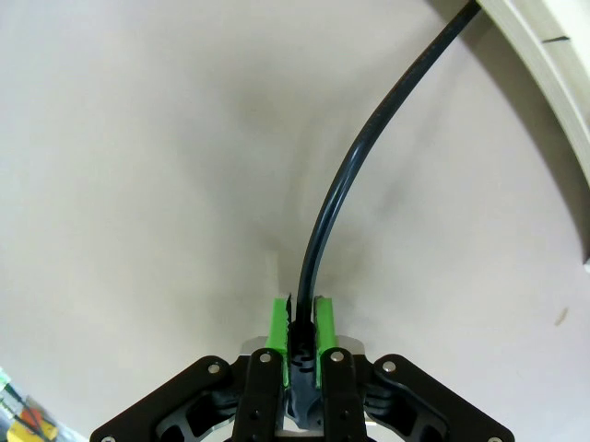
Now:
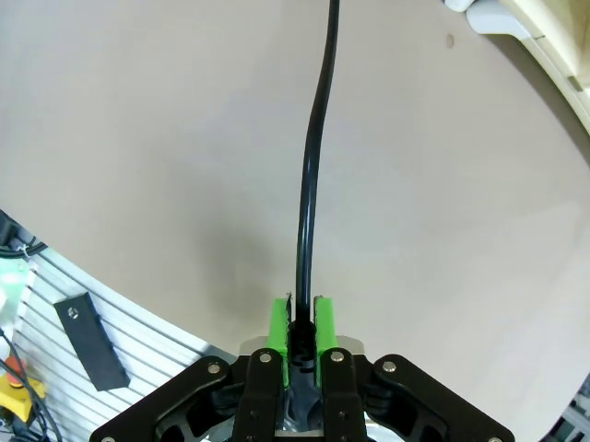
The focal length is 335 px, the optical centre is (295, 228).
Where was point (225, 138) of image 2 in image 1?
hidden
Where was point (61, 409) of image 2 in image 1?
out of view
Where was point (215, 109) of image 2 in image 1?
hidden
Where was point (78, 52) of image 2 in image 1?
[69, 278]
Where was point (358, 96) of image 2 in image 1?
hidden
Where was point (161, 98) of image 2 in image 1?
hidden
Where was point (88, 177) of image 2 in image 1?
[110, 408]
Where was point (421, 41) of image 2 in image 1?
[532, 326]
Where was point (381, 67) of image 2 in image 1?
[470, 364]
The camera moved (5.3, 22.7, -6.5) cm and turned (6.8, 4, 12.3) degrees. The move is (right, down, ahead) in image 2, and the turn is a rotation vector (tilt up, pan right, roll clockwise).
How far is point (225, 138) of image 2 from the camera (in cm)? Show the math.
In image 1: hidden, so can't triangulate
Estimated depth: about 24.9 cm
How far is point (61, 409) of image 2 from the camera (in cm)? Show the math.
In image 1: out of view, so can't triangulate
Estimated depth: about 40.5 cm
